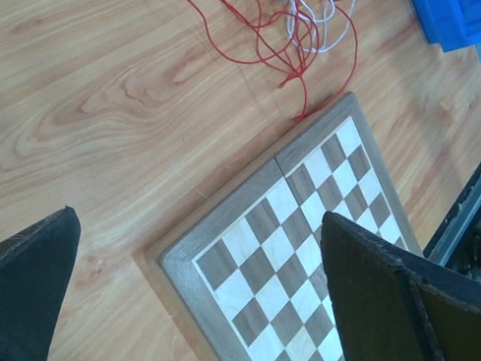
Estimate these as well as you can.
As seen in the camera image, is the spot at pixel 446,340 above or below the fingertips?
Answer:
Below
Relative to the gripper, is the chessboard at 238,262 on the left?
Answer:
No
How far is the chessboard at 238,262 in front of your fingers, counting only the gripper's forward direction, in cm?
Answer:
Around 8.3 cm
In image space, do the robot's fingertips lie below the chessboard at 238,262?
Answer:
No
